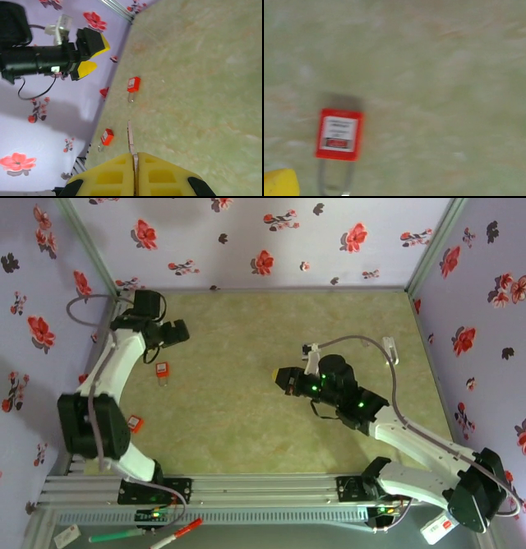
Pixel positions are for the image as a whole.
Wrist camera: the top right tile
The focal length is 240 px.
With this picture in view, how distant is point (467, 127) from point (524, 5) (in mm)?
153

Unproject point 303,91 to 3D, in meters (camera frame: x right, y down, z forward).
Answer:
(-0.089, -0.006, 0.244)

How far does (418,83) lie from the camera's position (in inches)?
9.85

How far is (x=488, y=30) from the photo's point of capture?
0.255m

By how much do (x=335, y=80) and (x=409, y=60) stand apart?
7.8cm

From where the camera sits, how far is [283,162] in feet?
0.794

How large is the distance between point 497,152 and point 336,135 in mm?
168

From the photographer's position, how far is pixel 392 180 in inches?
9.70

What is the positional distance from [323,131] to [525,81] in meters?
0.217

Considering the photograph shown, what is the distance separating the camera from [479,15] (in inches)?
10.05

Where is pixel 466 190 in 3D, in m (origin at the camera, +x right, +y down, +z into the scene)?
(0.075, 0.097, 0.250)

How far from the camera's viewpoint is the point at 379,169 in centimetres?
24.6

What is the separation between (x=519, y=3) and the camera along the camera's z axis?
10.16 inches

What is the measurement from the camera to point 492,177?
25.2 cm

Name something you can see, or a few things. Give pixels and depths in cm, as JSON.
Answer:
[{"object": "red padlock", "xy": [339, 135], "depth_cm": 22.5}, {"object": "desk", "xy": [475, 67], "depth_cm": 25.4}]
